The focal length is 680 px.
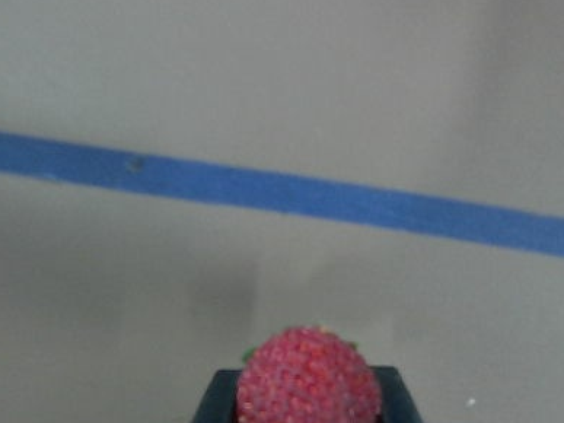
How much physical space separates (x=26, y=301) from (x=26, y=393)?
1.01 inches

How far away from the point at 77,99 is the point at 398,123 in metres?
0.073

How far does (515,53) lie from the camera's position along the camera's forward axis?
6.17 inches

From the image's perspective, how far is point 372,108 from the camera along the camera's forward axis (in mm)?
157

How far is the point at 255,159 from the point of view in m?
0.158

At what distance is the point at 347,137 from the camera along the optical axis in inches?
6.22

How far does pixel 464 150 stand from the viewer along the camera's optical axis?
6.33 inches

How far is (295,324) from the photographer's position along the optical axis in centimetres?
16.8

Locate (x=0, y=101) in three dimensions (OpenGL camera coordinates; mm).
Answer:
(-63, 25, -151)

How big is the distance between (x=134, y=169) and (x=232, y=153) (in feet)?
0.075

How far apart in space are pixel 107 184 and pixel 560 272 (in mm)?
112

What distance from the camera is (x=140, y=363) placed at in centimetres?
16.9

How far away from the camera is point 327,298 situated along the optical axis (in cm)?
16.7

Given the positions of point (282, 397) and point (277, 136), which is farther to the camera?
point (277, 136)

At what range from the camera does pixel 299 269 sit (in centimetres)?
16.5

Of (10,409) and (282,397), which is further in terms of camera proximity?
(10,409)

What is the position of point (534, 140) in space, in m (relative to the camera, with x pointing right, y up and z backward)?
(0.058, 0.016, -0.162)

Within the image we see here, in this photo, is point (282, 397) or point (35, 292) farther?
point (35, 292)

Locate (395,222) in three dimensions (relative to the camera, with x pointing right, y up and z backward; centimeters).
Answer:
(2.7, -0.3, -16.3)

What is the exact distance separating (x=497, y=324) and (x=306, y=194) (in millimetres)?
59

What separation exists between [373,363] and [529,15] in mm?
89
